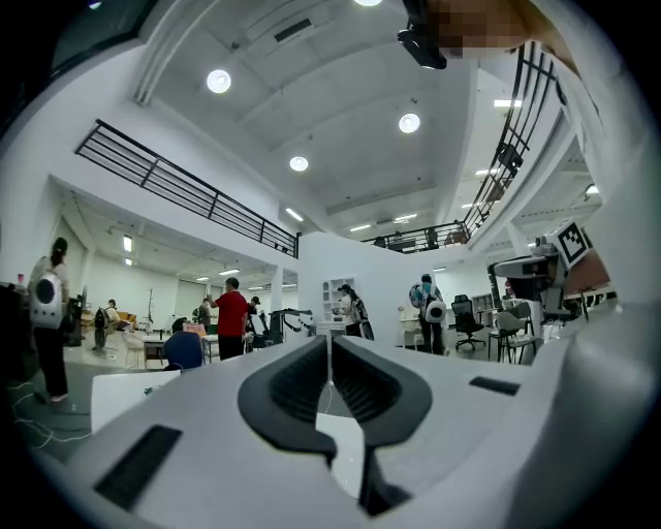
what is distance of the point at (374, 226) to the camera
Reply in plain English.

The point at (374, 226) lies at roughly 29.8ft from the camera.

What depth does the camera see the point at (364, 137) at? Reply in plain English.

From the viewpoint of this photo, the point at (364, 137) is 14.2ft away.

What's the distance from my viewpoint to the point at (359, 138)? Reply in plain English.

The camera sees the point at (359, 138) at a depth of 14.3ft.

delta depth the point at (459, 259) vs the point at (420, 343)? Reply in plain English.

How much farther the point at (459, 259) is than the point at (420, 343) from the camera: 4.5ft.

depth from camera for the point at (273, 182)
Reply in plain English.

The point at (273, 182) sits 15.9ft from the camera.

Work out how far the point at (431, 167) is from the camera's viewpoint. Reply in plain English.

Relative to the camera, the point at (431, 167) sits at a depth of 17.0ft.

